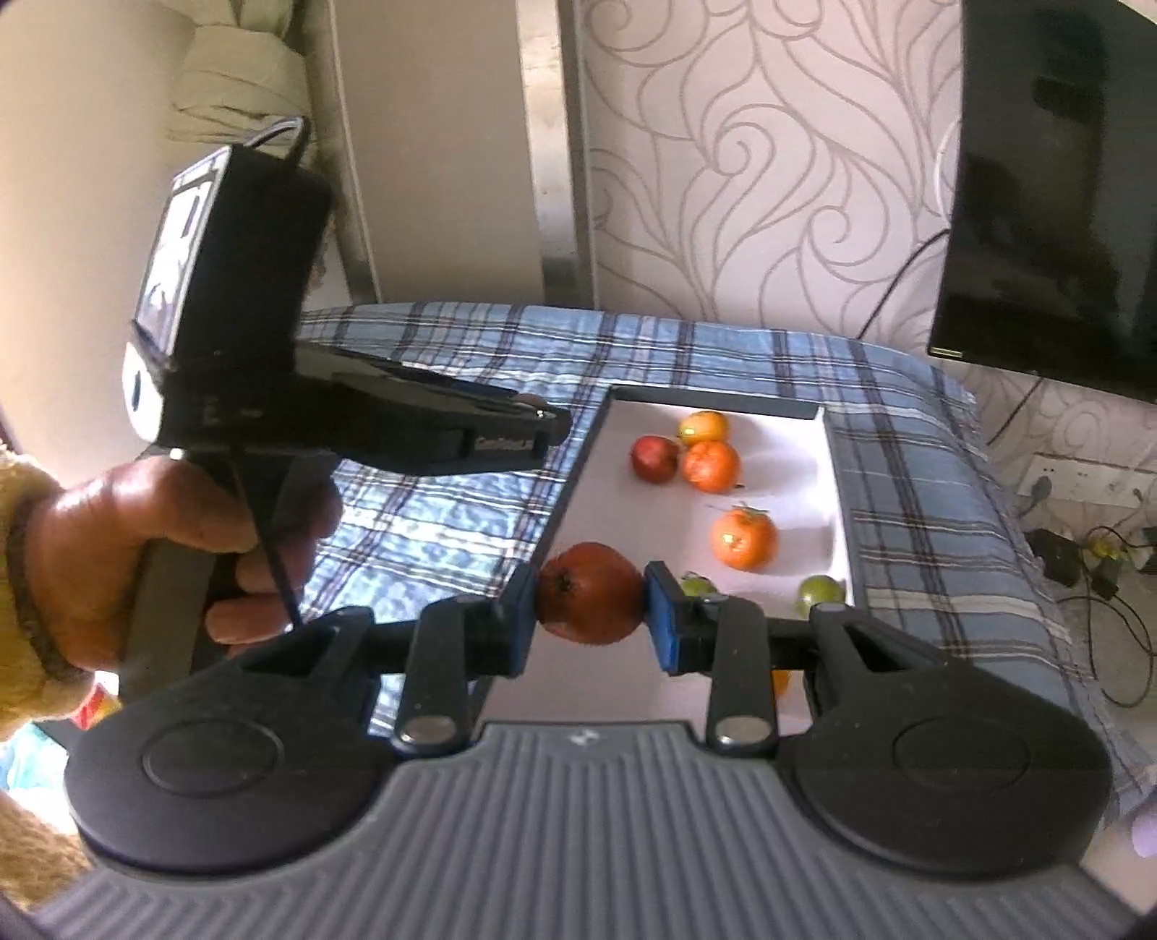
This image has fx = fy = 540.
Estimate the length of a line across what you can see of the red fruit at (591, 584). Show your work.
True size ≈ 2.6 cm
Endpoints: (591, 541), (591, 646)
Size in pixels = 646 - 541 = 105 px
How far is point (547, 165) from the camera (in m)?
0.582
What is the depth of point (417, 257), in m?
0.716
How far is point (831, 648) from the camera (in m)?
0.074
